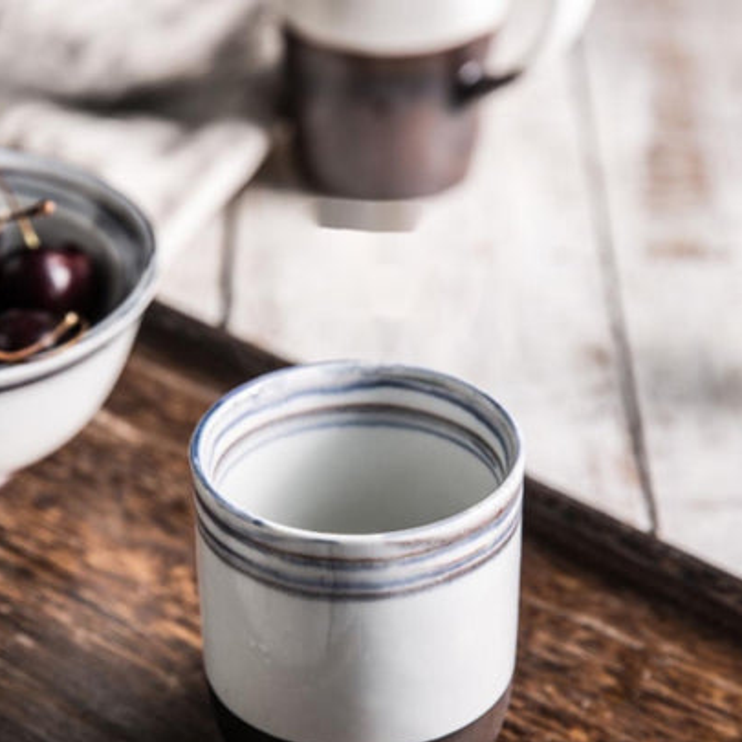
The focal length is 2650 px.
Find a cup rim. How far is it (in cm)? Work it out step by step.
Pixel: (369, 539)
Edges: (189, 455), (523, 462)
Size in pixels = √((523 − 189)² + (462 − 455)²) = 334 px
Physical size ≈ 7.1 cm
Distance = focal length × physical size ÷ size in pixels = 2650 × 7.1 ÷ 334 = 56.3 cm
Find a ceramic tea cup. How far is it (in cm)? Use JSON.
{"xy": [360, 579], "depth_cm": 55.1}
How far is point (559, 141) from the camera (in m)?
0.969
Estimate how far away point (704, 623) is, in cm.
66.0
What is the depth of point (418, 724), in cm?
57.7
